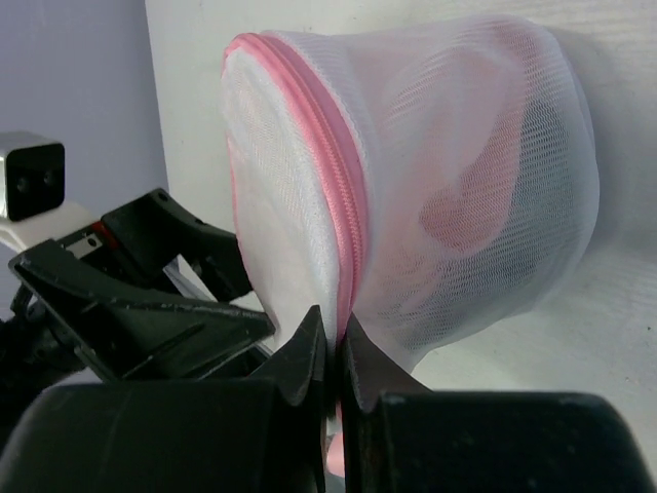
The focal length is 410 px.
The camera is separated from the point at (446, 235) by 6 inches.
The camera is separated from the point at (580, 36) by 7 inches.
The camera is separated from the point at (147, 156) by 26 inches.
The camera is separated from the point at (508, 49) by 7 inches.
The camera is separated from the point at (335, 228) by 4 inches.
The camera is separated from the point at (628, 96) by 7 inches.
